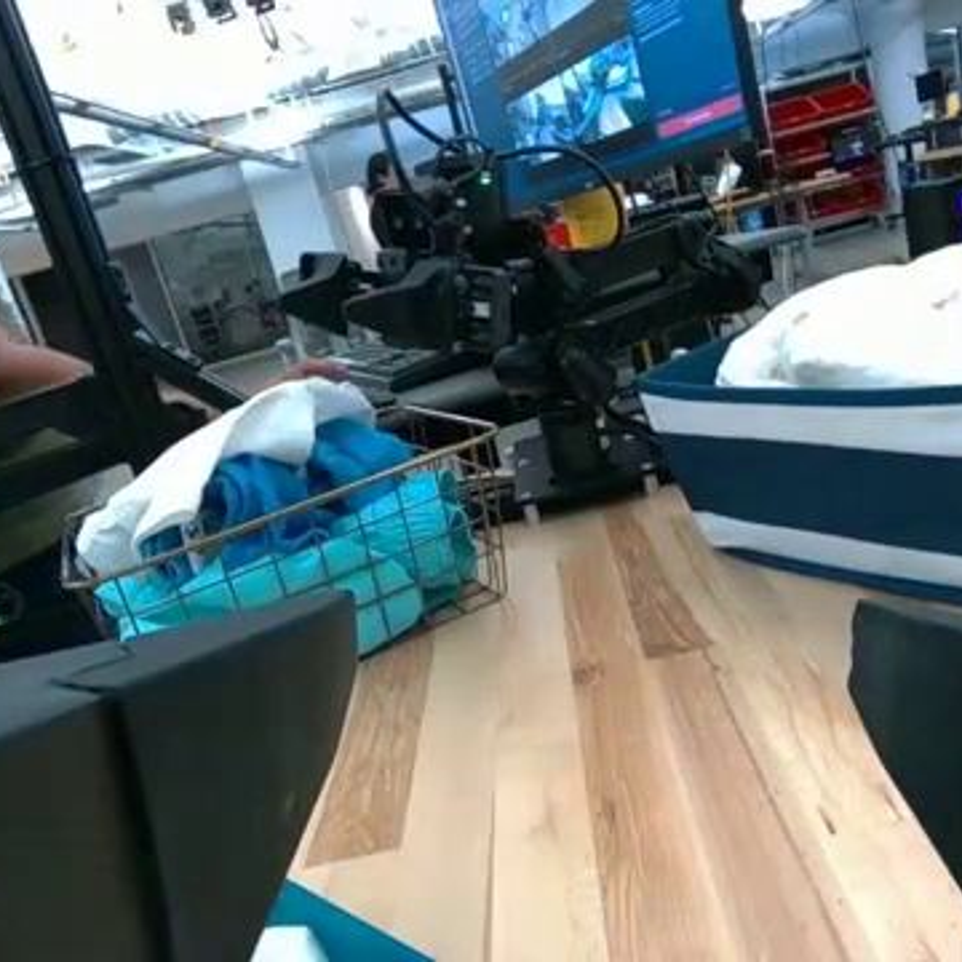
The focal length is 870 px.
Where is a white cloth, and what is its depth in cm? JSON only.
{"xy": [268, 428], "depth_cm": 55.5}
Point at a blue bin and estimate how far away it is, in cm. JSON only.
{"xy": [957, 495], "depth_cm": 42.9}
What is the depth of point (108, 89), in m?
4.506
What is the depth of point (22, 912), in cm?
5.5
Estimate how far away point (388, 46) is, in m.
4.636
